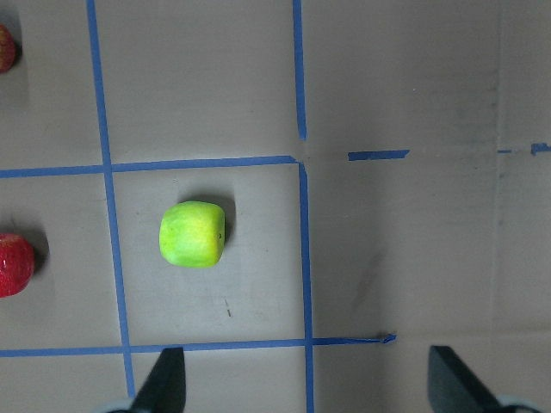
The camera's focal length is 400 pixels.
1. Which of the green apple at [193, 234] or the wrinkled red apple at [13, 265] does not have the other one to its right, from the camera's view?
The green apple
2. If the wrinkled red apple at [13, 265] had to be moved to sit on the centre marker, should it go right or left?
Right
